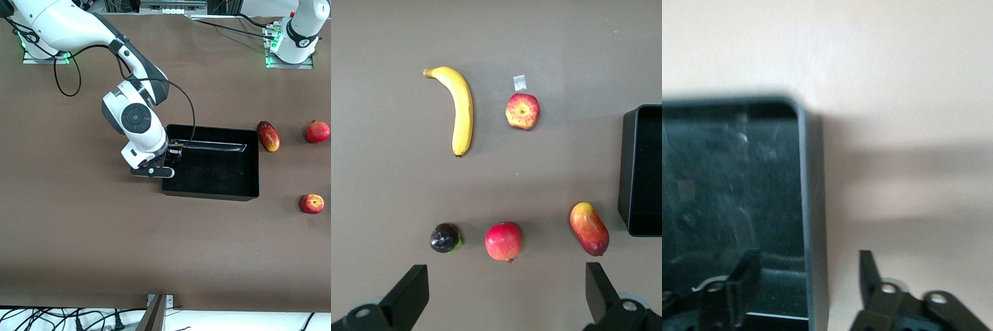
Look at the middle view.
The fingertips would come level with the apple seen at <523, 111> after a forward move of 36.1 centimetres.
